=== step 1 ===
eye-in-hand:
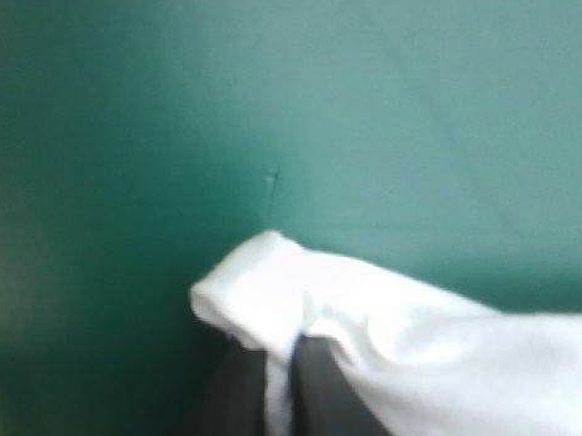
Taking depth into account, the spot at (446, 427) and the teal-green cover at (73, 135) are 0.09 meters apart.
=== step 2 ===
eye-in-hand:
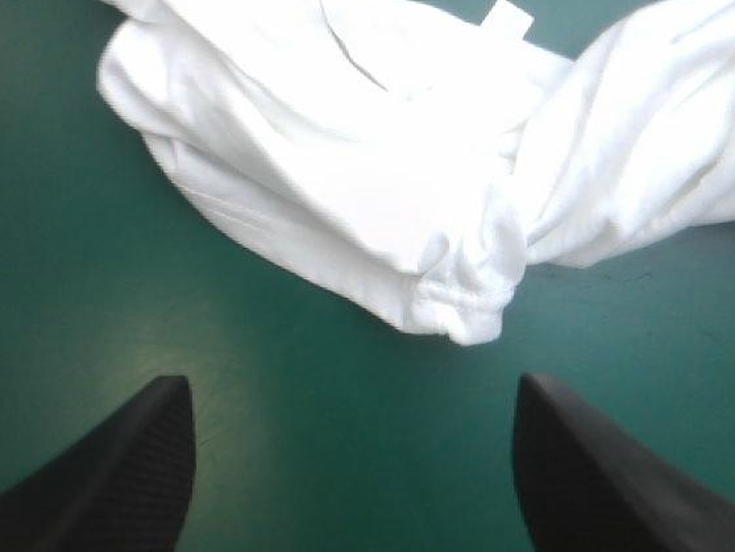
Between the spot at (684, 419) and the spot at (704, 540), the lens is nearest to the spot at (704, 540).
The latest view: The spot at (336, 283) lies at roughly 0.24 meters from the camera.
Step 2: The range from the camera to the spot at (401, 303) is 0.23 meters.
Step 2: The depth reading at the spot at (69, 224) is 0.25 meters.
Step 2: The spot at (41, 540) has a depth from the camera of 0.07 meters.
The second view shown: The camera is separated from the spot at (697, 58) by 0.23 meters.
